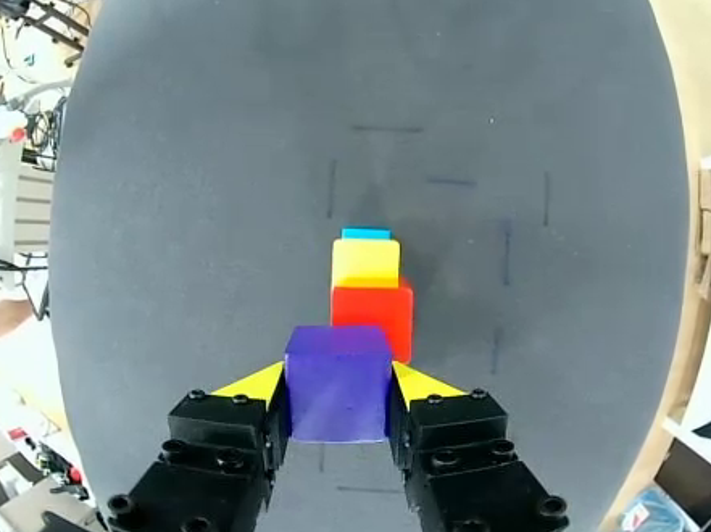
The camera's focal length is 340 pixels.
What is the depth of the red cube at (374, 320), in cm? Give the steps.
Physical size: about 3.0 cm
Opposite edges: (331, 320), (411, 320)
Apparent size = 411 - 331 = 80 px
Distance from the camera = focal length * physical size / apparent size = 340 * 3.0 / 80 = 12.8 cm
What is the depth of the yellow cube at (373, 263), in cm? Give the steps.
Physical size: about 2.9 cm
Opposite edges: (333, 262), (399, 264)
Apparent size = sqrt((399 - 333)^2 + (264 - 262)^2) = 66 px
Distance from the camera = focal length * physical size / apparent size = 340 * 2.9 / 66 = 14.9 cm
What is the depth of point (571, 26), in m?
0.212
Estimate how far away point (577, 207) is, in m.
0.219
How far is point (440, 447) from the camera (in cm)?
6.8
